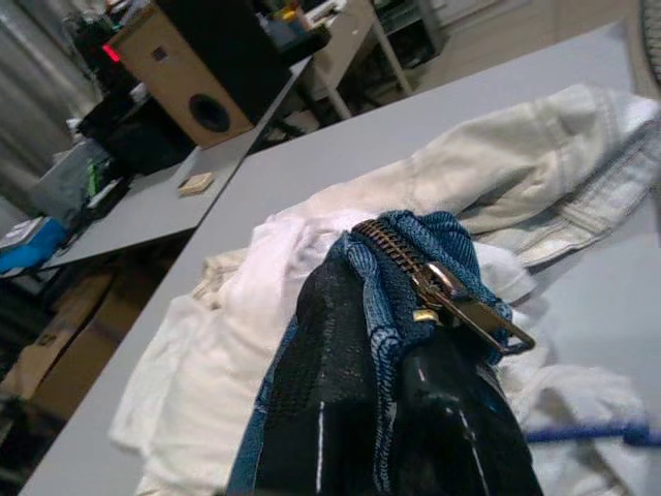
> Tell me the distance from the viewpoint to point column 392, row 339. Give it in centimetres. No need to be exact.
The camera is separated from point column 392, row 339 by 6 centimetres.
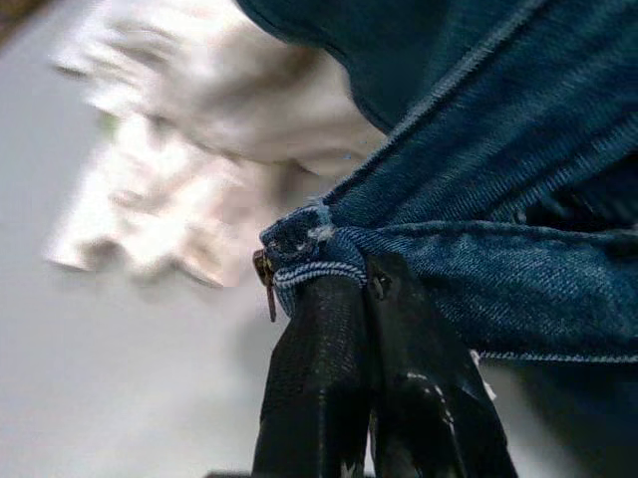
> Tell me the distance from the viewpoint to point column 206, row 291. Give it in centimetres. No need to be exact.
The camera is separated from point column 206, row 291 by 19 centimetres.
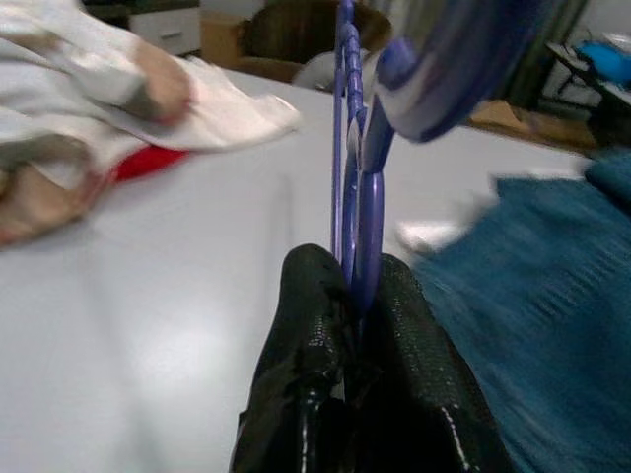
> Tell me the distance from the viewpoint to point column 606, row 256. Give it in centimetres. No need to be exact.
The camera is separated from point column 606, row 256 by 26 centimetres.
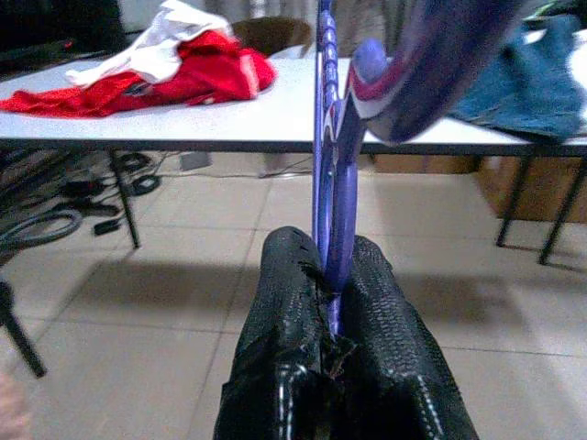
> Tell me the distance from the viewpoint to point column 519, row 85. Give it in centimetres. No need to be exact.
The camera is separated from point column 519, row 85 by 54 centimetres.
